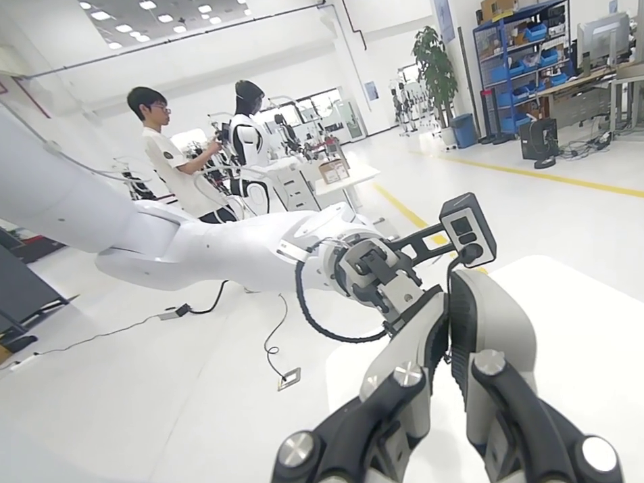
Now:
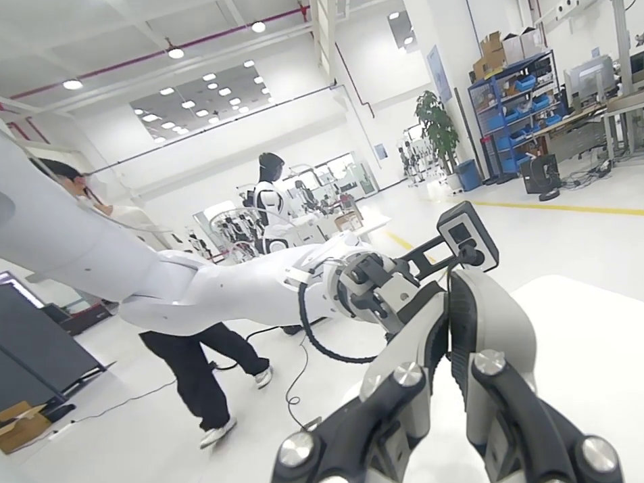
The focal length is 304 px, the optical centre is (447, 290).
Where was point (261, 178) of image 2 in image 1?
[237, 109]
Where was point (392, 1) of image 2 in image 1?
out of view
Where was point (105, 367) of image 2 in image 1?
[67, 300]
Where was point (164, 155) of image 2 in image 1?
[121, 65]
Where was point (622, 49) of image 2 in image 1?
[641, 5]
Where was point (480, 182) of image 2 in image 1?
[476, 140]
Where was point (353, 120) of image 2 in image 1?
[342, 49]
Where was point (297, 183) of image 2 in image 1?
[277, 117]
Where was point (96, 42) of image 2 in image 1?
out of view
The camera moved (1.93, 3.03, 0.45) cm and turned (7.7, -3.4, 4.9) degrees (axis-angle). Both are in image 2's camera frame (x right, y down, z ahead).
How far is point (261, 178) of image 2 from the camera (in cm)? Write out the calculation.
Match in image 1: (237, 109)
Lens distortion: small
Without the rotation = (237, 109) rotated by (-7.7, 3.4, -4.9) degrees = (263, 182)
Shift in y = 182 - 178 = 4 px, too small to triangulate
Depth ≈ 251.9 cm
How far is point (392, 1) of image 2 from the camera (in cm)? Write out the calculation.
Match in image 1: out of view, so can't triangulate
Depth ≈ 560.3 cm
